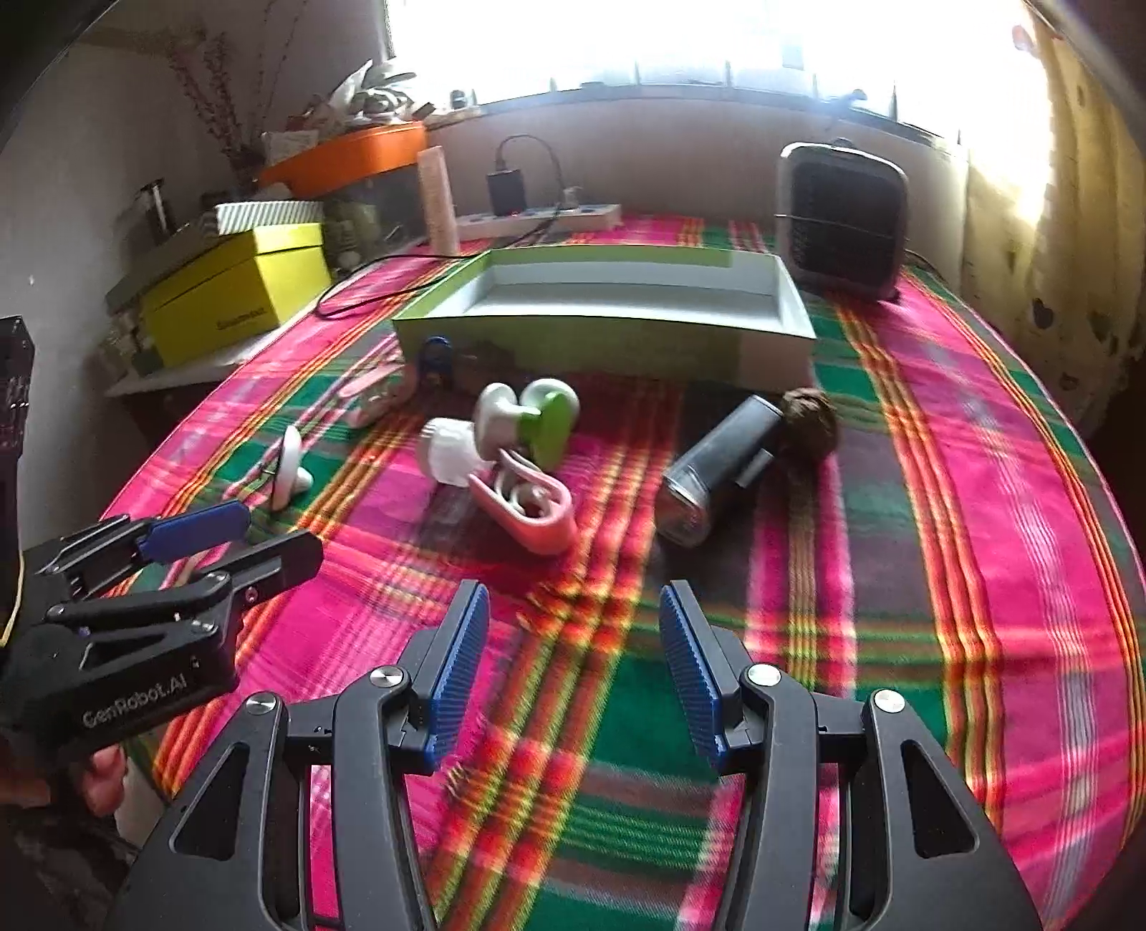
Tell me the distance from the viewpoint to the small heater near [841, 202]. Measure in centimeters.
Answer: Around 25 cm.
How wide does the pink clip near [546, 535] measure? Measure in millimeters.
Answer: Around 25 mm.
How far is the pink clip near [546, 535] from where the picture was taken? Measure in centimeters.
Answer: Around 15 cm.
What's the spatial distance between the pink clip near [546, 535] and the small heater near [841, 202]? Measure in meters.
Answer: Around 0.35 m.
